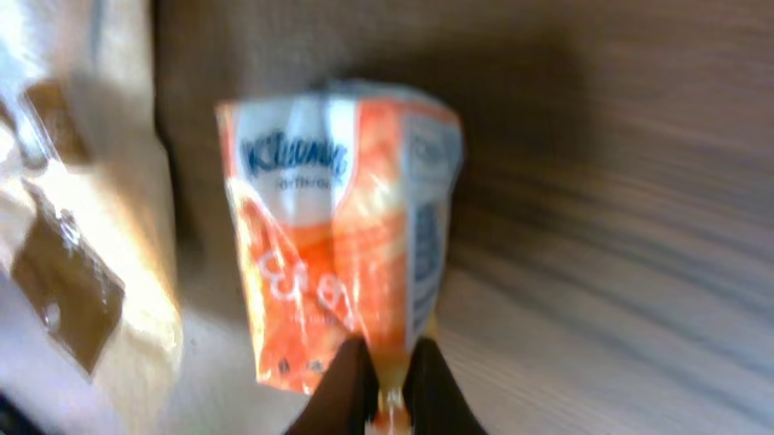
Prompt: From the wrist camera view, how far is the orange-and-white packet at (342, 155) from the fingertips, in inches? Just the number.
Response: 2.0

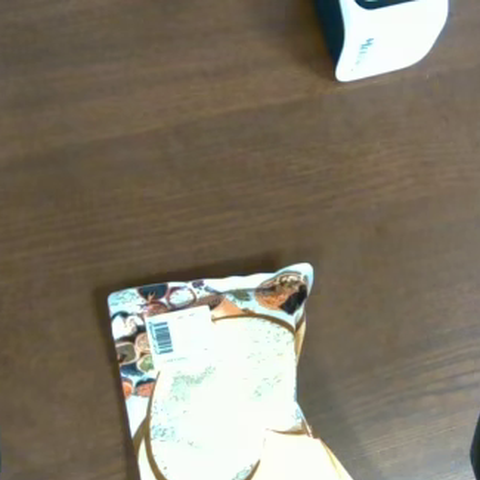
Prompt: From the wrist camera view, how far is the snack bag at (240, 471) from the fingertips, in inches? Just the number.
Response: 10.6

